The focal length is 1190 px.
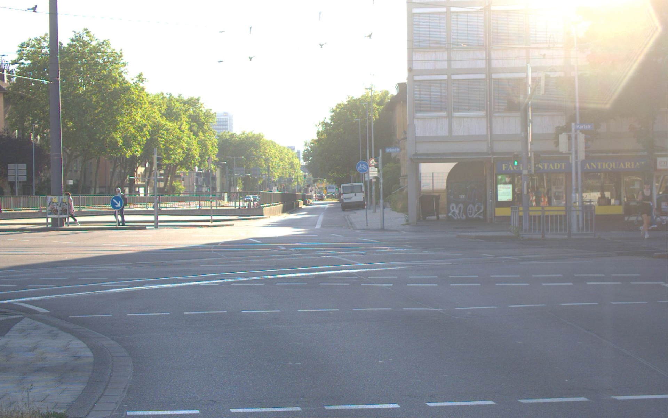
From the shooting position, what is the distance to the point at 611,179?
5512 centimetres

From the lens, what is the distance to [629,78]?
5195 cm

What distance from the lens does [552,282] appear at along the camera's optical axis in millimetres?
19256

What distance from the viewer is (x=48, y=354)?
11169 mm

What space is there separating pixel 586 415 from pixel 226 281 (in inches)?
485

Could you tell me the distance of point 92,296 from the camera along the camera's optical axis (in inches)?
678

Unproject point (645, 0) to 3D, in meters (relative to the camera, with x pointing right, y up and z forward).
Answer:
(12.79, 8.25, 48.59)

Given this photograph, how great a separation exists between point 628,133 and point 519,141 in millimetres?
4950

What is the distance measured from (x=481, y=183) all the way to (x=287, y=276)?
38370mm

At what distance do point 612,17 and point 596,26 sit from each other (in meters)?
5.32

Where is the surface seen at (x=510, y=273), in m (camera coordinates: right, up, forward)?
(3.14, -1.20, 20.99)

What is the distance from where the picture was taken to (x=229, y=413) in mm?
8137

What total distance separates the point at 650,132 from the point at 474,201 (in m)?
10.6

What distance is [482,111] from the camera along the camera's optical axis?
5833 centimetres

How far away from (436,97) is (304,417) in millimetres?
47809

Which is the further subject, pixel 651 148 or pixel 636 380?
pixel 651 148

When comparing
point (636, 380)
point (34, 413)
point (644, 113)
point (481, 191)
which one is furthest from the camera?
point (481, 191)

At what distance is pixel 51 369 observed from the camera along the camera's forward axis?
10.2 metres

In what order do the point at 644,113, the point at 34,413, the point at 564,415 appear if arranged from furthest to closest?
1. the point at 644,113
2. the point at 564,415
3. the point at 34,413

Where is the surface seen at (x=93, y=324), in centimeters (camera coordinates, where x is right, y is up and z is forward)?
(-274, -136, 1366)

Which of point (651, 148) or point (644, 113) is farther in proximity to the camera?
point (651, 148)

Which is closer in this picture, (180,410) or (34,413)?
(34,413)

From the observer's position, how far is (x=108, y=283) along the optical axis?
19959 mm
